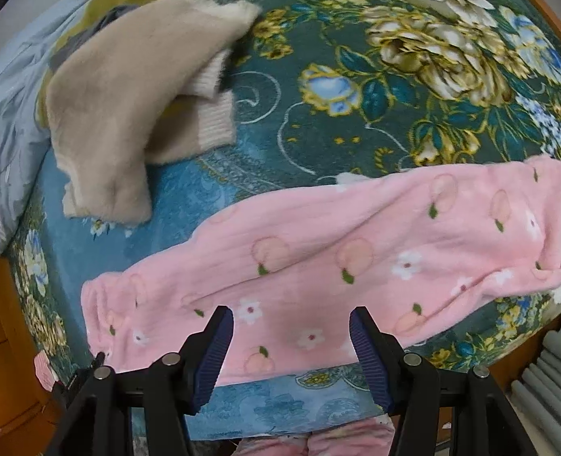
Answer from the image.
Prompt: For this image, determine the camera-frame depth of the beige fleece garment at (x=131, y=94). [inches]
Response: Roughly 9.0 in from the viewpoint.

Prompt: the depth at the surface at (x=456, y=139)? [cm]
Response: The depth is 24.2 cm.

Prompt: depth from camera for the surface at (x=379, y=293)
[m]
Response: Estimated at 0.265 m.

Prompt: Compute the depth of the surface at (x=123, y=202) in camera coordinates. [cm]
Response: Estimated at 30.0 cm.

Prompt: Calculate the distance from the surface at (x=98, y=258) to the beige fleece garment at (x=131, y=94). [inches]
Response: Approximately 12.4 in.

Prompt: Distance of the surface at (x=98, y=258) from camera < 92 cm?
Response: yes

